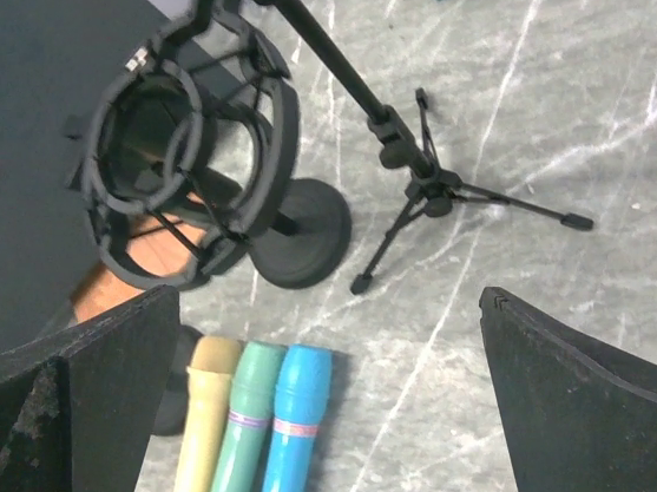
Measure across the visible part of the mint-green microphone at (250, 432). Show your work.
Physical size ≈ 3.4 cm
Opposite edges: (226, 428), (265, 436)
Size in the image = √((265 − 226)² + (436 − 428)²) = 40 px
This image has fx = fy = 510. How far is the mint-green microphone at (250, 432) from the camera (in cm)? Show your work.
Distance from the camera = focal length × physical size / size in the image = 510 × 3.4 / 40 = 43.4 cm
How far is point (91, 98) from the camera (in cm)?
50.0
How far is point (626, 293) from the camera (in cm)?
36.5
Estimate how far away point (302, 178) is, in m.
0.510
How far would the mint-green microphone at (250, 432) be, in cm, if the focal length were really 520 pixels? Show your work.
Distance from the camera = focal length × physical size / size in the image = 520 × 3.4 / 40 = 44.2 cm
